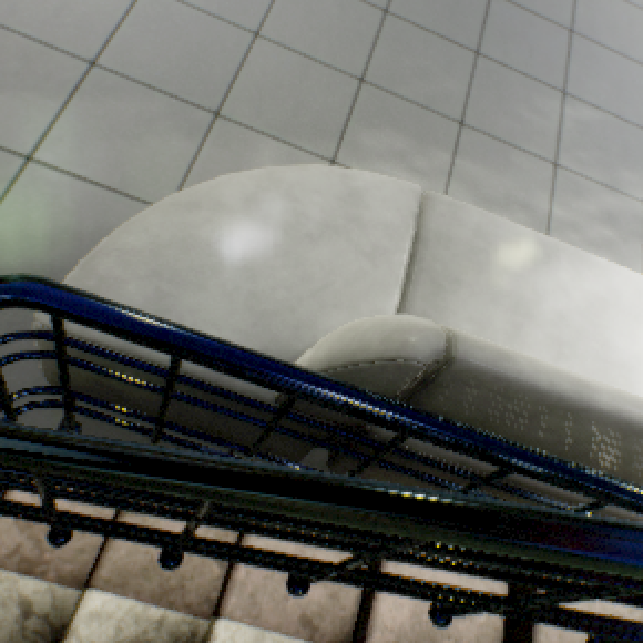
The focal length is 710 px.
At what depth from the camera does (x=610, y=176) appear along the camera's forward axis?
3.29 metres

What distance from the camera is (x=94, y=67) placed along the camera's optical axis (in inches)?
109

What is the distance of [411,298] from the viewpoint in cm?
202

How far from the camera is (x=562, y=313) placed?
82.4 inches

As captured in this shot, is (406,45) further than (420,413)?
Yes

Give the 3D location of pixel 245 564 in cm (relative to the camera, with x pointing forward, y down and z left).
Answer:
(161, 51, 15)

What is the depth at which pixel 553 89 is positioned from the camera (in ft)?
11.3

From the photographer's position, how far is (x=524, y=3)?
12.0 ft

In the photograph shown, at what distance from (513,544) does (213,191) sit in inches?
54.9

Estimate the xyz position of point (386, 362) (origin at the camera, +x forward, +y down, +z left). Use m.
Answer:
(1.43, 0.07, -0.14)

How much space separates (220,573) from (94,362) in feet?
2.00

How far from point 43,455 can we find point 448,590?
0.75 m

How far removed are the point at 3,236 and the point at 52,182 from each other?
10.0 inches

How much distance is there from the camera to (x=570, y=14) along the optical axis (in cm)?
372

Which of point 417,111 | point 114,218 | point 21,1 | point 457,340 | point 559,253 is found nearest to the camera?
point 457,340

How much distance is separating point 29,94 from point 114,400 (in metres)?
1.29

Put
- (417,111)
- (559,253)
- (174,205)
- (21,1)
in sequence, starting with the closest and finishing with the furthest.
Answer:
(174,205), (559,253), (21,1), (417,111)

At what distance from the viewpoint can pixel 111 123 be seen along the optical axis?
2.71 m

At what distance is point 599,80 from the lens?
3.56 m

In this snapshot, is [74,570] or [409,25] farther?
[409,25]

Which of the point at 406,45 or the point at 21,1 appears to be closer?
the point at 21,1

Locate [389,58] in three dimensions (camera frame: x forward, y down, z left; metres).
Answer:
(3.21, -1.25, -0.33)

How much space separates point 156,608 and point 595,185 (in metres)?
2.59
